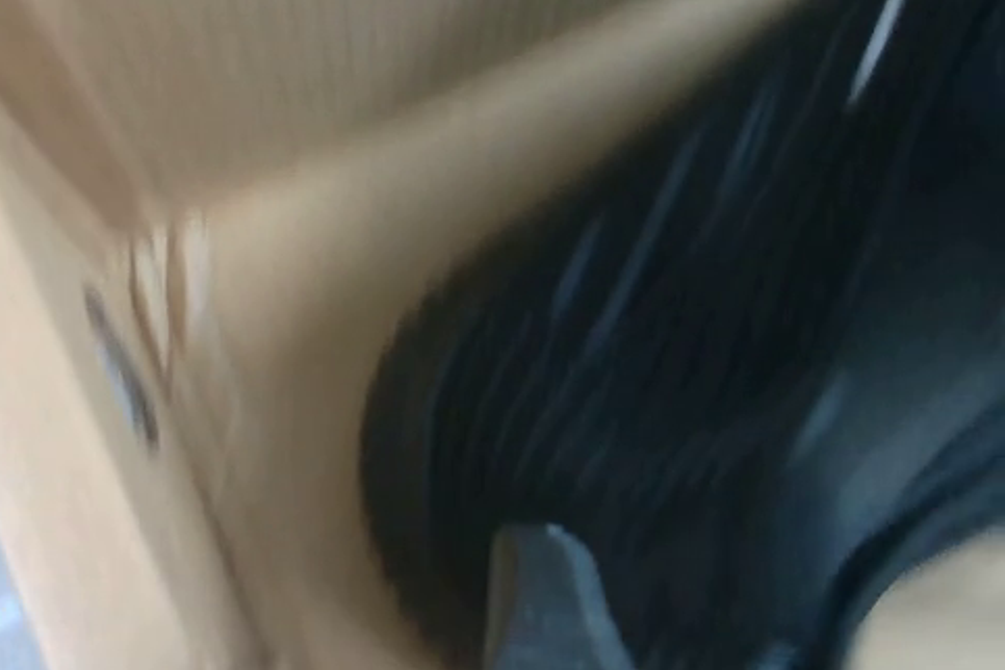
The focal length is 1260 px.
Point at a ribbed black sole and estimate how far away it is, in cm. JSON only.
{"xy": [612, 448], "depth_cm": 18.3}
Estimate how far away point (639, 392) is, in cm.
19.1
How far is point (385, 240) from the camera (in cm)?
25.1
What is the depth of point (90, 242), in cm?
23.6
